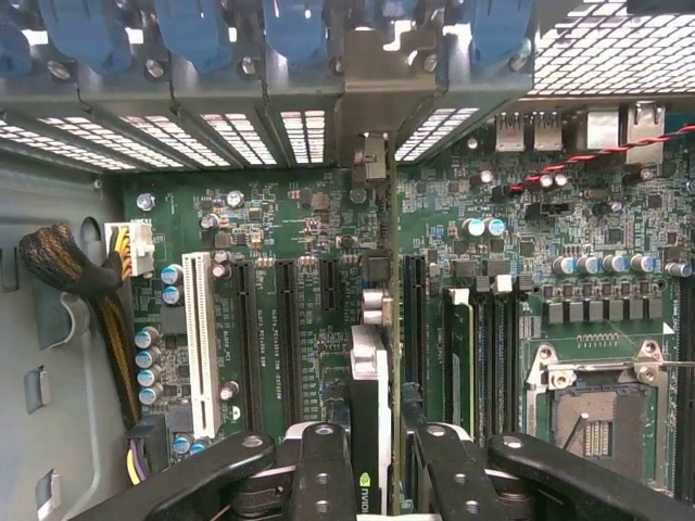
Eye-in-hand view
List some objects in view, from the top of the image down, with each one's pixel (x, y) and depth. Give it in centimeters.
- black cable bundle: [52, 254]; 13.5 cm
- green motherboard: [536, 313]; 21.4 cm

